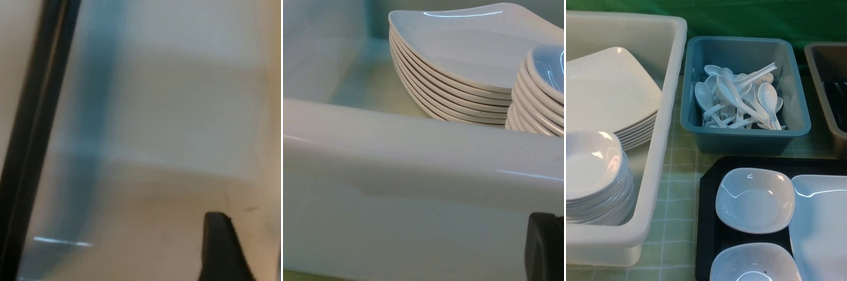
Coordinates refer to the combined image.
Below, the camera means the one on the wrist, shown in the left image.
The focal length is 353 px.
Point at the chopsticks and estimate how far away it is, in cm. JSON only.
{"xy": [26, 156], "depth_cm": 13.9}
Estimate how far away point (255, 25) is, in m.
0.13
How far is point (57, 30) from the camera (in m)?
0.12
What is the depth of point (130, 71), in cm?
13.0
